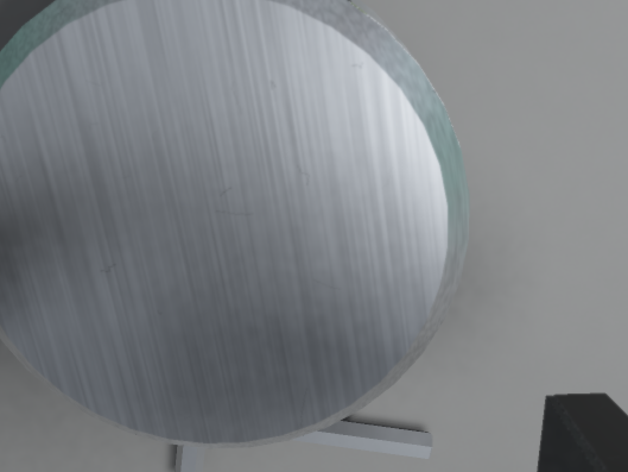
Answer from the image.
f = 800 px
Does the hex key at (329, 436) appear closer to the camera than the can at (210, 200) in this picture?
nope
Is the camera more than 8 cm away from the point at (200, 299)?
yep
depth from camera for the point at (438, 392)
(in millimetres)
approximately 178 mm
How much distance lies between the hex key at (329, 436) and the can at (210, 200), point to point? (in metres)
approximately 0.073 m
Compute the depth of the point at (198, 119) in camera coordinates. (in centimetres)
approximately 12.0 cm
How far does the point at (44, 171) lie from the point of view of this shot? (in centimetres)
approximately 12.3 cm
